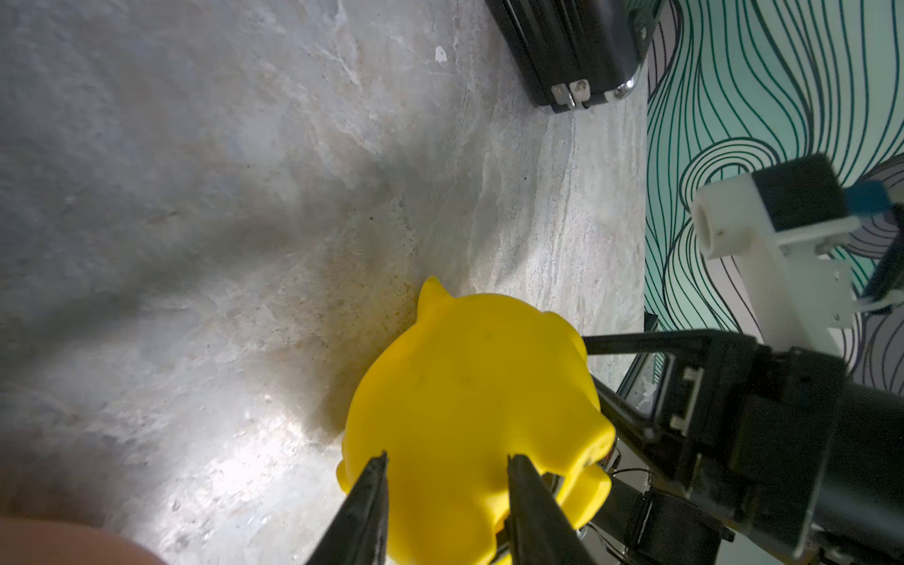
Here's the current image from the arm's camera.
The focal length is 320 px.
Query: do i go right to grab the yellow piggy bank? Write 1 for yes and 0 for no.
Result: 1
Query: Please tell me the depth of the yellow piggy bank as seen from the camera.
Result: 0.11 m.
